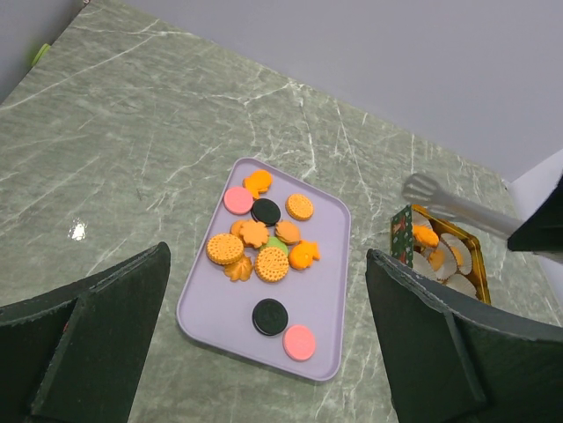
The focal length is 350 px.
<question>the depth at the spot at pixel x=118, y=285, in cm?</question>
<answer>Roughly 10.4 cm from the viewpoint.</answer>
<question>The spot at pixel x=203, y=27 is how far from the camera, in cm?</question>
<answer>70.8 cm, roughly.</answer>
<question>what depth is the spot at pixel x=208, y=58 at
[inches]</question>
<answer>It's roughly 27.2 in from the lens.</answer>
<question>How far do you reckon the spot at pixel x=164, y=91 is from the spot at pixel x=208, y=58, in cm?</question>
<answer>Roughly 15.3 cm.</answer>
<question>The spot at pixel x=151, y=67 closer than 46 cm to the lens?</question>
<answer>Nope.</answer>
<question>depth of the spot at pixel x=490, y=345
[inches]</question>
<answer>It's about 2.4 in away.</answer>
